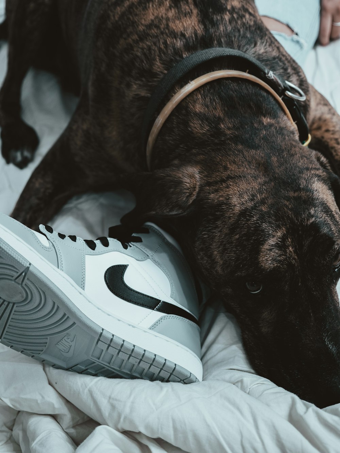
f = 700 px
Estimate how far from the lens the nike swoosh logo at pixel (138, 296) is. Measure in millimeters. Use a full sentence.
The nike swoosh logo at pixel (138, 296) has a depth from the camera of 737 mm.

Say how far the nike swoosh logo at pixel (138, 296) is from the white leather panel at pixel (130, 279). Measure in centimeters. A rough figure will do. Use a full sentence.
Going straight from the nike swoosh logo at pixel (138, 296) to the white leather panel at pixel (130, 279) covers 2 cm.

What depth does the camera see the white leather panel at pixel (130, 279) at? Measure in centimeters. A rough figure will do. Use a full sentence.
The camera is separated from the white leather panel at pixel (130, 279) by 75 cm.

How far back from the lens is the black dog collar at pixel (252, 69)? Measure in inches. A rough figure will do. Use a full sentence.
In this image, the depth of the black dog collar at pixel (252, 69) is roughly 33 in.

